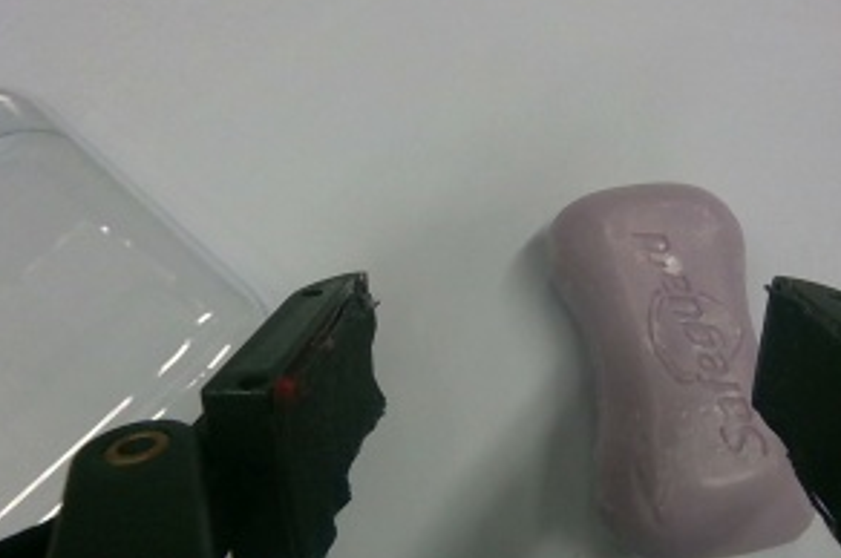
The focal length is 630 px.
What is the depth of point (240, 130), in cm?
19.7
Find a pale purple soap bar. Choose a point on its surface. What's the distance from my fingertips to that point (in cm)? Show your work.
Where the fingertips would meet: pixel (563, 340), depth ≈ 11.4 cm
Pale purple soap bar: pixel (701, 499), depth ≈ 13.0 cm
Forward = object depth − fingertip depth = 13.0 − 11.4 = 1.6 cm
Right of the fingertips ≈ 3.0 cm
Down from the fingertips ≈ 3.4 cm
Distance = √(forward² + right² + down²) = √(1.6² + 3.0² + 3.4²) = 4.8 cm
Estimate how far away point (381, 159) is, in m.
0.195
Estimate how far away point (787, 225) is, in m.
0.190
